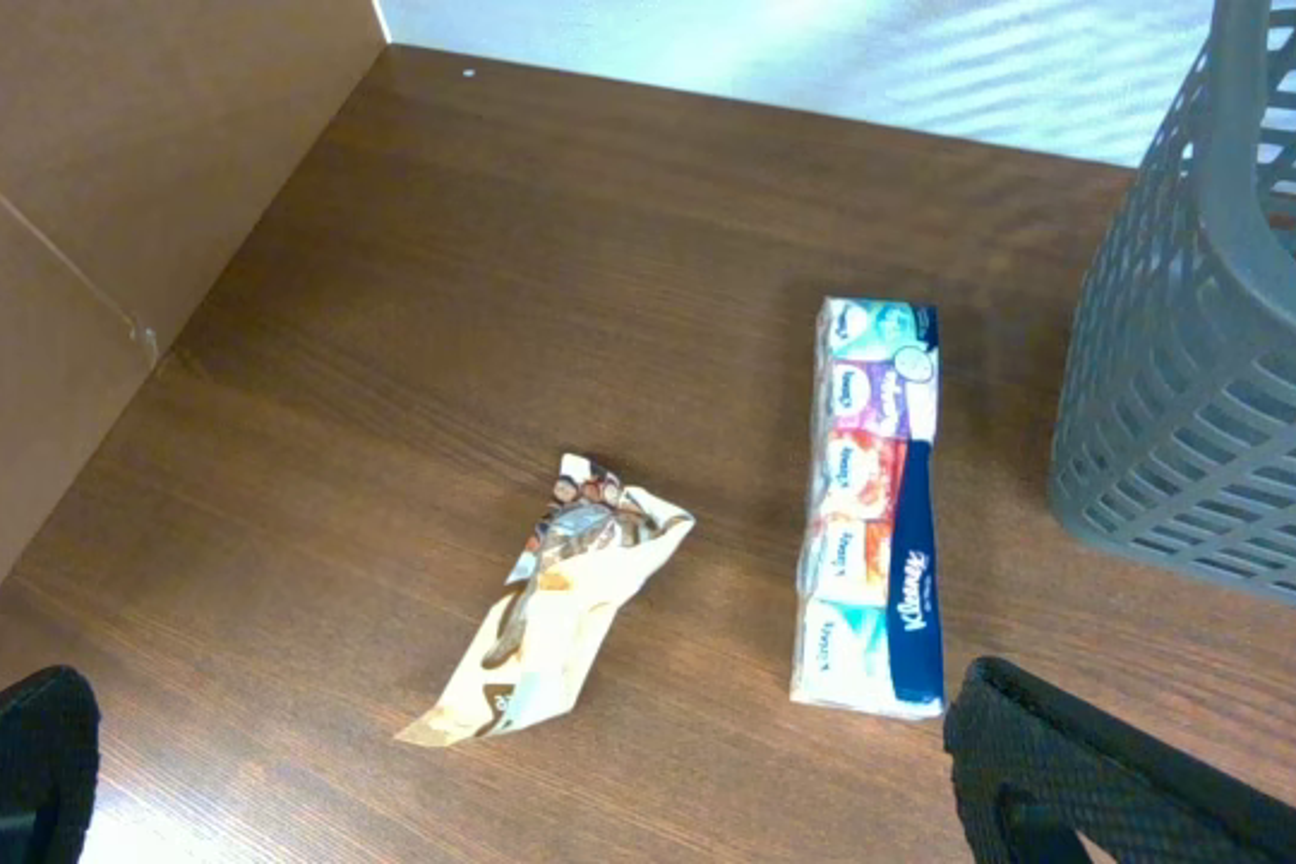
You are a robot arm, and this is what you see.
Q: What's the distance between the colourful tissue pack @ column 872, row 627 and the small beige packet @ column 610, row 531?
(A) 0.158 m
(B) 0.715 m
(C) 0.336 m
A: (A)
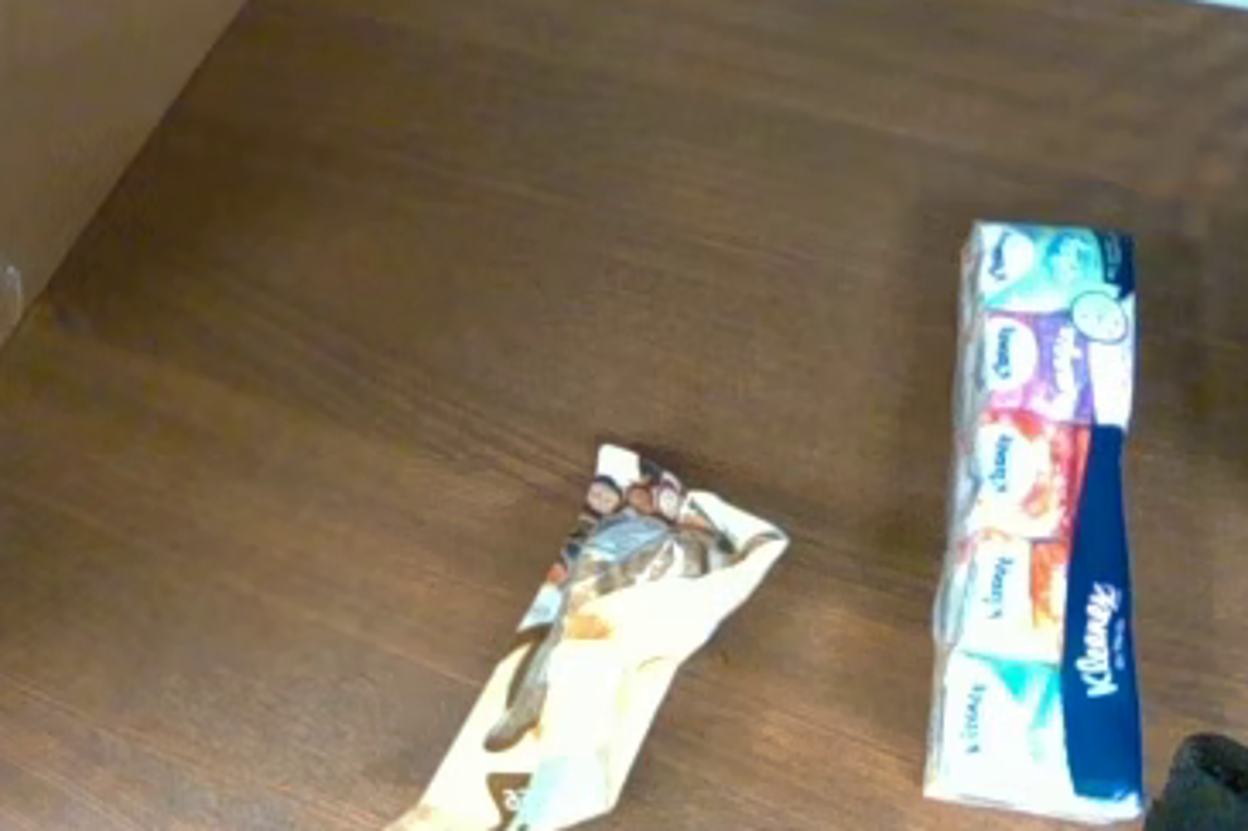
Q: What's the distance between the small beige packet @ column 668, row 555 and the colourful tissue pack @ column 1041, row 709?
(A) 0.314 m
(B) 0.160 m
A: (B)
